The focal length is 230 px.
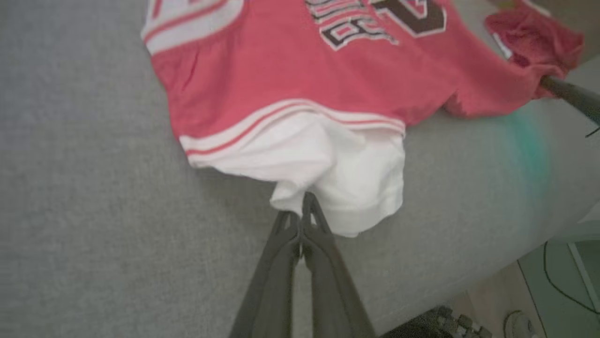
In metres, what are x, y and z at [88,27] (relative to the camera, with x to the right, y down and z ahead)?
(-0.125, -0.090, 0.127)

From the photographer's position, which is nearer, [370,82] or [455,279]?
[370,82]

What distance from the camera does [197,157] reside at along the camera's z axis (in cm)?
12.1

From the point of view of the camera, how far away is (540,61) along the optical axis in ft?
1.02

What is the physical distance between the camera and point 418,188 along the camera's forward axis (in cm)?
19.0

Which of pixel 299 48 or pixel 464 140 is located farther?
pixel 464 140

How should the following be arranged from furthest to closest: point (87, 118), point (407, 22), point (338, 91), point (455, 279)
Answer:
1. point (407, 22)
2. point (455, 279)
3. point (338, 91)
4. point (87, 118)

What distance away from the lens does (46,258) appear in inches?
3.83

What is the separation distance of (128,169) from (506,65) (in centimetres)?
33.8

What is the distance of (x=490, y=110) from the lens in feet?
0.80

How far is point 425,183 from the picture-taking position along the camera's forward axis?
19.3cm

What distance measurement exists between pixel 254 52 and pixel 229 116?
5.5 centimetres

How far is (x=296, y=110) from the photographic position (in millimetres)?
139

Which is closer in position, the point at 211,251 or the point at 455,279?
the point at 211,251

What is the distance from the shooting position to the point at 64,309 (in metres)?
0.10

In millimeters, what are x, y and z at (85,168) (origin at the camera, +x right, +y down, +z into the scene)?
(-107, -6, 110)

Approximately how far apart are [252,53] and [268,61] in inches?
0.46

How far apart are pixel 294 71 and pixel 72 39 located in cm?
13.2

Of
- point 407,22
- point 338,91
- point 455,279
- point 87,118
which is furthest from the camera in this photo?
point 407,22

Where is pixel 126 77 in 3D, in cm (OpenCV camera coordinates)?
(-9.9, -5.9, 12.7)

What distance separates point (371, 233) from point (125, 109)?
6.75 inches

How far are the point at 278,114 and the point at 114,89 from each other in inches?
3.60

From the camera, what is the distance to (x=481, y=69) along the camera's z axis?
0.24 metres
